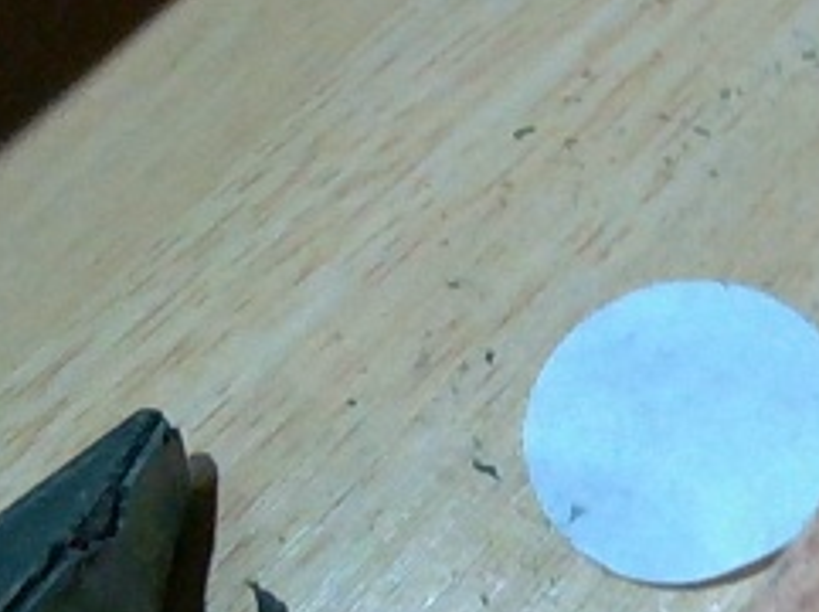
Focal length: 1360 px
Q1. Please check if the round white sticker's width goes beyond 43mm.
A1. no

